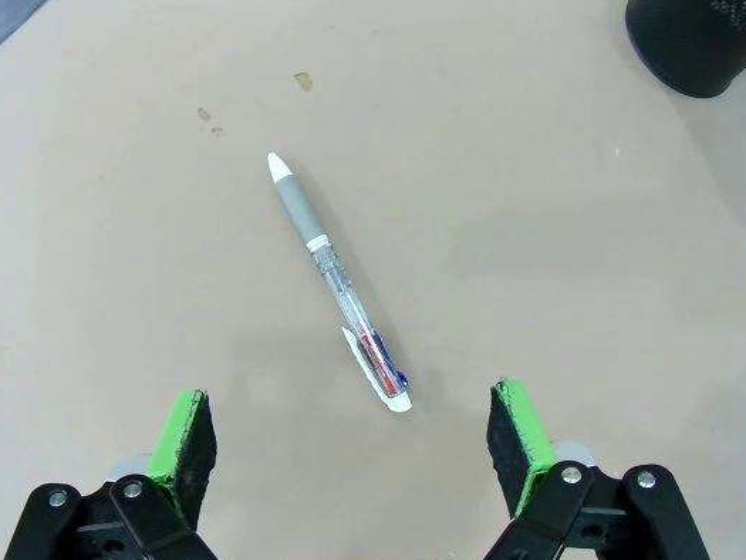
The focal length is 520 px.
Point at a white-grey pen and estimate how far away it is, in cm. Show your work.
Location: (331, 283)
Endpoints: (267, 159), (404, 411)
Span in the image = √((404 - 267)² + (411 - 159)²) = 287 px
True span ≈ 13.9 cm
Depth = focal length · true span / span in the image = 520 · 13.9 / 287 = 25.2 cm
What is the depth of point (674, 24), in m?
0.198
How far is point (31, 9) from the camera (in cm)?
134.6
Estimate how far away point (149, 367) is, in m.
0.258
